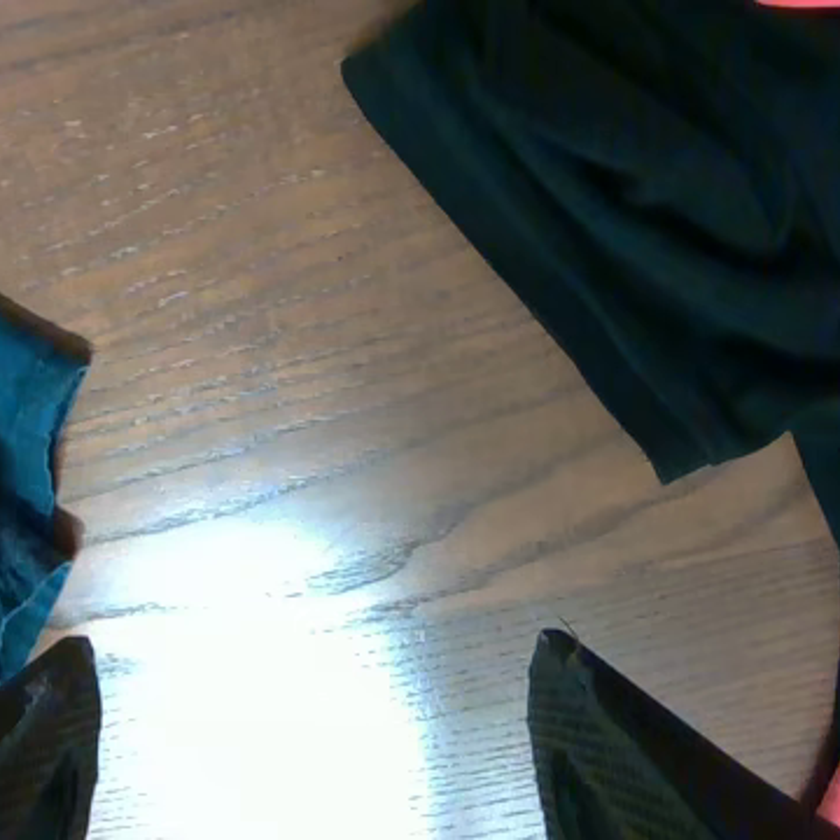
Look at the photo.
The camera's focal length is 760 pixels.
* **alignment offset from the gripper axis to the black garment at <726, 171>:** right: 11 cm; up: 5 cm
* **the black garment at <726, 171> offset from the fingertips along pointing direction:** 13 cm
